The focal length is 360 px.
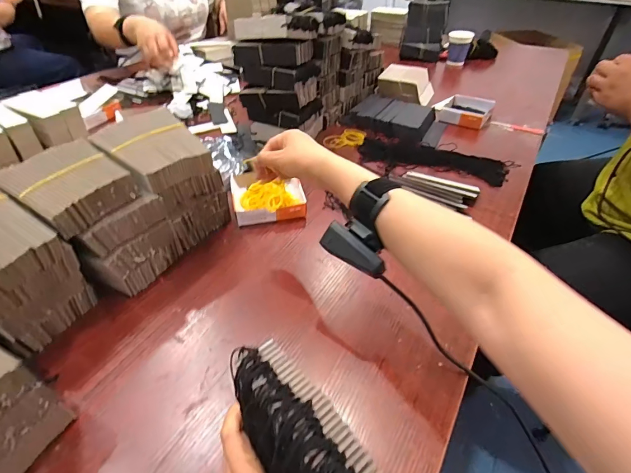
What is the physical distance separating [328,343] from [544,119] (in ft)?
2.731

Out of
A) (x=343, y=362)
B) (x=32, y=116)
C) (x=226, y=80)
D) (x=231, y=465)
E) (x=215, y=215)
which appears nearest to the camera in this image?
(x=231, y=465)

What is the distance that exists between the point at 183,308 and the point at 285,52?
19.19 inches

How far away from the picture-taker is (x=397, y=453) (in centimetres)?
32.5

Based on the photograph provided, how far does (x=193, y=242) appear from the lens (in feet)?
1.726

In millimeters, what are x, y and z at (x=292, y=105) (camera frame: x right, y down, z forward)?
(-46, -258, 710)

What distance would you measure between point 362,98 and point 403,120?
182 millimetres

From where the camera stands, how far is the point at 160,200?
1.420 ft

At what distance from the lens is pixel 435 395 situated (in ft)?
1.190

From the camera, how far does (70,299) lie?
1.345ft

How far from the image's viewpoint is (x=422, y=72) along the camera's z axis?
99.2 centimetres

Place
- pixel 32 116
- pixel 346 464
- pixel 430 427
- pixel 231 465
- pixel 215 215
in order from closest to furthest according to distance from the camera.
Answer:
pixel 346 464 → pixel 231 465 → pixel 430 427 → pixel 215 215 → pixel 32 116

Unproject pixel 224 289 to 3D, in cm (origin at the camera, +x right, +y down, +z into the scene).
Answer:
(-11.8, 6.9, 46.7)

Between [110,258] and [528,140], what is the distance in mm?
844

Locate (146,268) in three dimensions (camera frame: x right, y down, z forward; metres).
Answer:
(-0.210, 0.039, 0.451)

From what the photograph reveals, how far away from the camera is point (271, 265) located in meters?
0.506

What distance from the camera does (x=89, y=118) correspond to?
827 mm

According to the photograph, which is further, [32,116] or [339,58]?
[339,58]

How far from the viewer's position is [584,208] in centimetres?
84.1

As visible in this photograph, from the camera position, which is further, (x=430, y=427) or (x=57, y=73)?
(x=57, y=73)

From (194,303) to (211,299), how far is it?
2.0 cm

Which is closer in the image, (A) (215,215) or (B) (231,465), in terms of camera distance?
(B) (231,465)

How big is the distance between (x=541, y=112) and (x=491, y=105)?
12.6 cm
